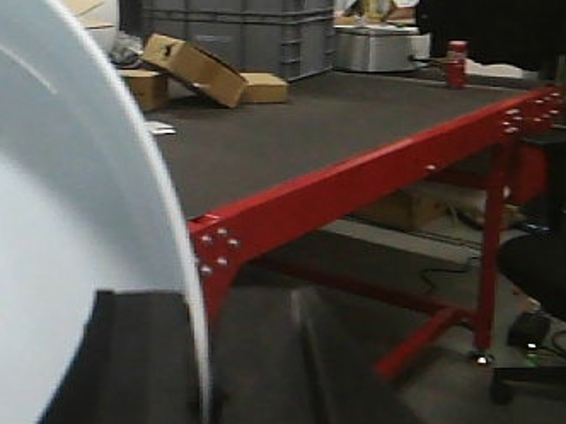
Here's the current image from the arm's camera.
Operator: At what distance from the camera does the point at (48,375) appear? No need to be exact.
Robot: approx. 16cm
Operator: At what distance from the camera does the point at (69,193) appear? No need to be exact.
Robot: approx. 16cm
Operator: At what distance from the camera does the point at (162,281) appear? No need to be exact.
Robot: approx. 15cm
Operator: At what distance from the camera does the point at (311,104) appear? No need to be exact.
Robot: approx. 203cm
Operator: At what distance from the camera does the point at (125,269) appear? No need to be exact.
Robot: approx. 16cm
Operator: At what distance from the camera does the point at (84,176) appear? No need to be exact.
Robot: approx. 16cm
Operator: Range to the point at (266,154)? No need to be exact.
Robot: approx. 142cm
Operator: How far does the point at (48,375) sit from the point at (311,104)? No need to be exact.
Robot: approx. 190cm
